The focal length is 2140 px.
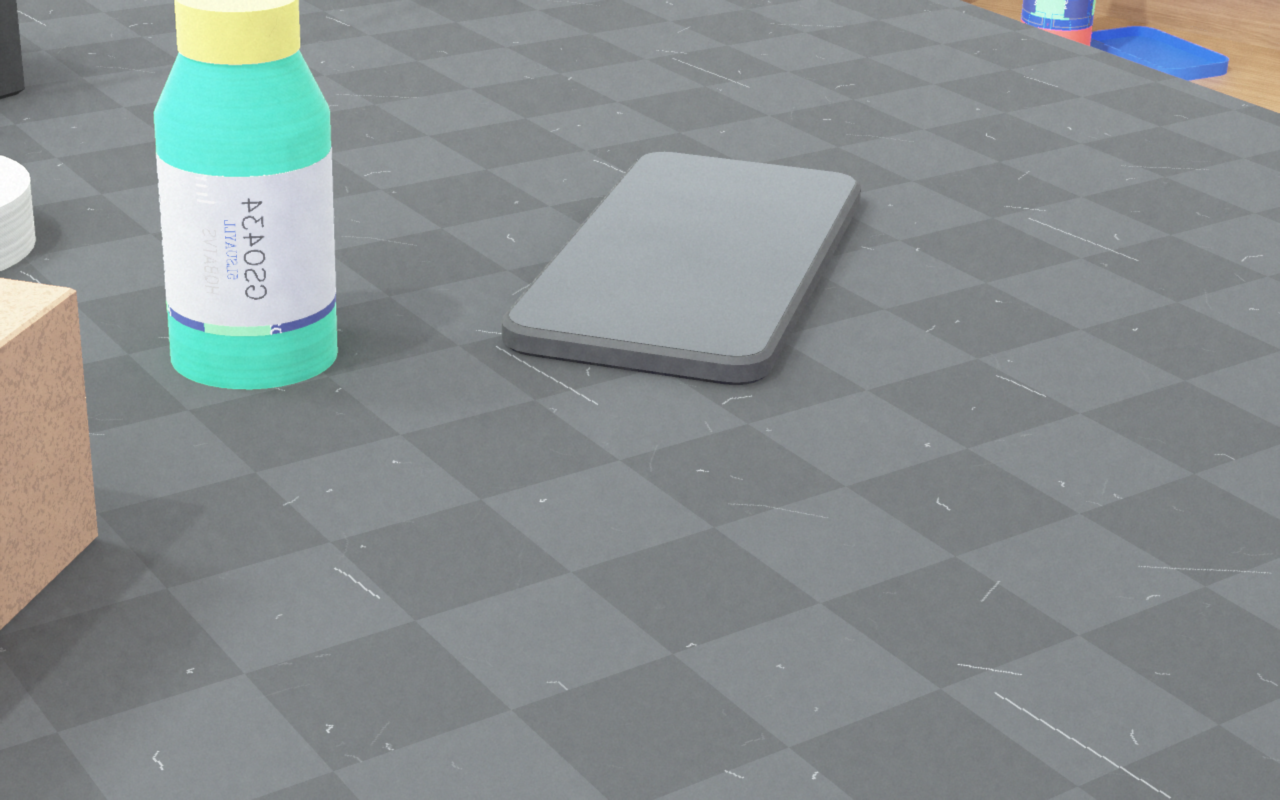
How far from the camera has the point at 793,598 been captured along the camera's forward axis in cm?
46.6

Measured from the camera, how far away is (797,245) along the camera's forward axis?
2.073 ft

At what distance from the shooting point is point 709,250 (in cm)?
62.6

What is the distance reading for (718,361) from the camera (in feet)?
1.835

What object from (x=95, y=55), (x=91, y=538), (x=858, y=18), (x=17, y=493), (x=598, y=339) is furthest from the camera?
(x=858, y=18)

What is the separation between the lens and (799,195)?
0.670 metres

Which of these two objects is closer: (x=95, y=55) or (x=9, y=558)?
(x=9, y=558)

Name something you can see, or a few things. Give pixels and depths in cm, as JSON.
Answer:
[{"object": "bottle", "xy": [246, 199], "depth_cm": 52.8}]

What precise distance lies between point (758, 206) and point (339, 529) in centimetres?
22.1

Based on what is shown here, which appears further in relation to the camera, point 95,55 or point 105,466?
point 95,55

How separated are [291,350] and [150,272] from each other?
0.291ft

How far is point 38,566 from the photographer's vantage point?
454mm

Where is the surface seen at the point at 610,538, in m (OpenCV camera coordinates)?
(-0.007, 0.032, 0.487)

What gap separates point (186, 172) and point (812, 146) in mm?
273

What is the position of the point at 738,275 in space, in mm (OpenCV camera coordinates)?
(28, -35, 609)

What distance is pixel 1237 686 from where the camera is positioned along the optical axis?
440mm

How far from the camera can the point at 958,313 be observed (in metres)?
0.611

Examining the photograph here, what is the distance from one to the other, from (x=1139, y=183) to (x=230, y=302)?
0.325 m
